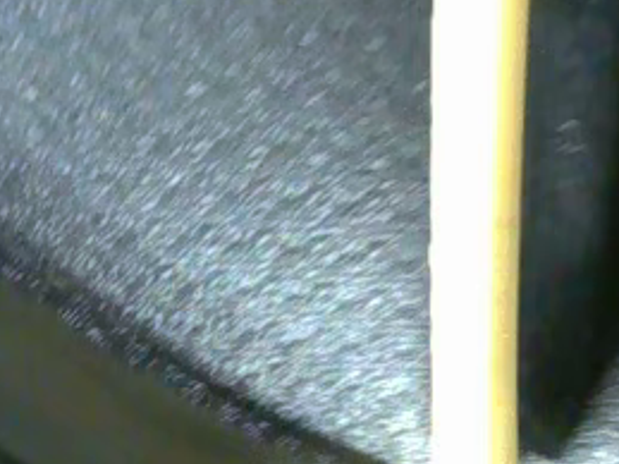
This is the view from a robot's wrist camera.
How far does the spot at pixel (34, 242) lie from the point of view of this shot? Around 109 millimetres
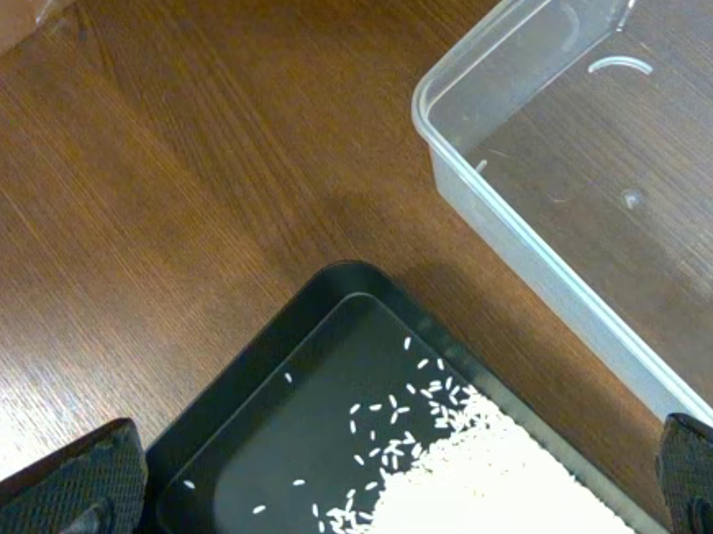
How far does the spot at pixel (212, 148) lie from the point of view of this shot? Around 344 millimetres
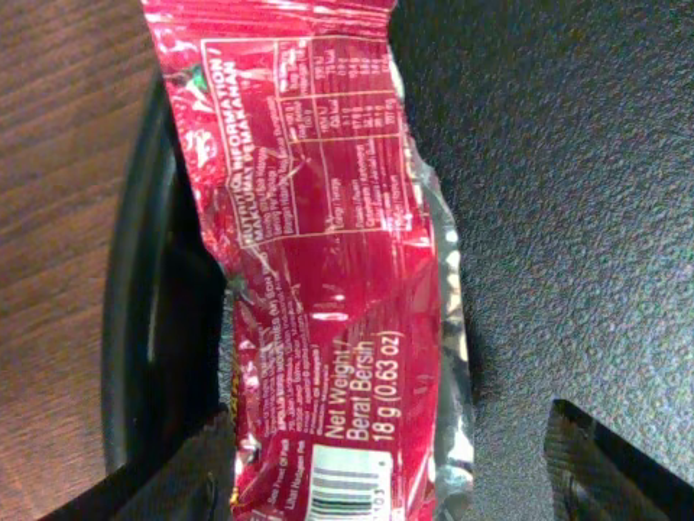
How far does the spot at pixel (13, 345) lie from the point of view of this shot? Around 125 millimetres
